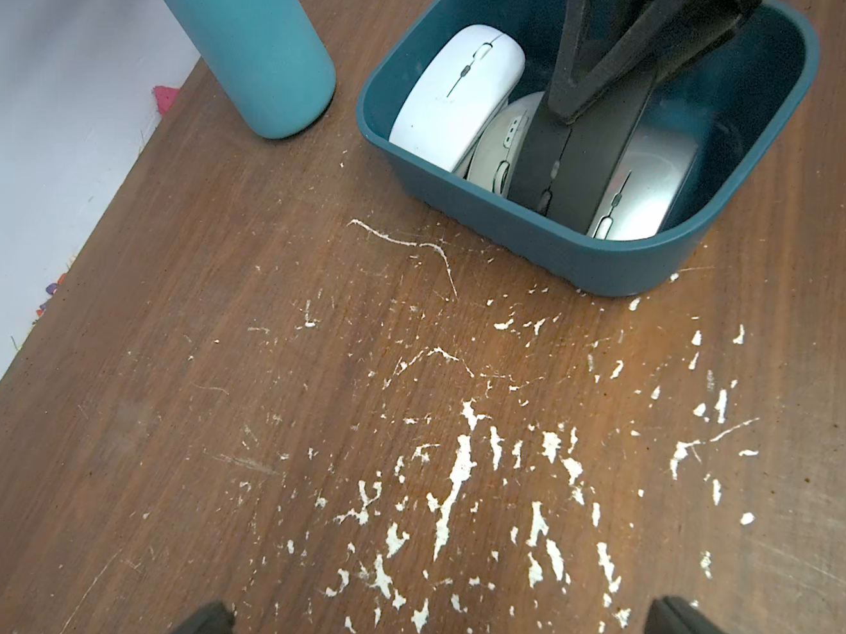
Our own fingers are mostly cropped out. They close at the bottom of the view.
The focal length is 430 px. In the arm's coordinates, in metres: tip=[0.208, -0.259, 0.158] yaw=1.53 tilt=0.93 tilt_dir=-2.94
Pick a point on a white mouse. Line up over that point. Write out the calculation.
White mouse: pixel (466, 83)
Going straight down, the gripper lands at: (516, 600)
Gap right in the picture ≈ 0.000 m
Gap up in the picture ≈ 0.295 m
Picture right, in the arm's axes = (cos(yaw), sin(yaw)) = (cos(1.53), sin(1.53)) = (0.041, 0.999)
Picture up, in the arm's axes = (-sin(yaw), cos(yaw)) = (-0.999, 0.041)
Move = gap right × picture right + gap up × picture up = 0.000 × (0.041, 0.999) + 0.295 × (-0.999, 0.041) = (-0.295, 0.012) m
Target = tip + move = (0.208, -0.259) + (-0.295, 0.012) = (-0.087, -0.247) m
Distance to move = √((-0.295)² + 0.012²) = 0.295 m
Lined up to begin with (within 0.02 m)? 0.295 ≥ 0.02, so no
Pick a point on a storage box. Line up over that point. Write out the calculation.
Storage box: pixel (731, 101)
Going straight down, the gripper lands at: (516, 600)
Gap right in the picture ≈ 0.156 m
Gap up in the picture ≈ 0.260 m
Picture right, in the arm's axes = (cos(yaw), sin(yaw)) = (cos(1.53), sin(1.53)) = (0.041, 0.999)
Picture up, in the arm's axes = (-sin(yaw), cos(yaw)) = (-0.999, 0.041)
Move = gap right × picture right + gap up × picture up = 0.156 × (0.041, 0.999) + 0.260 × (-0.999, 0.041) = (-0.253, 0.167) m
Target = tip + move = (0.208, -0.259) + (-0.253, 0.167) = (-0.045, -0.092) m
Distance to move = √((-0.253)² + 0.167²) = 0.303 m
Lined up to begin with (within 0.02 m)? 0.303 ≥ 0.02, so no
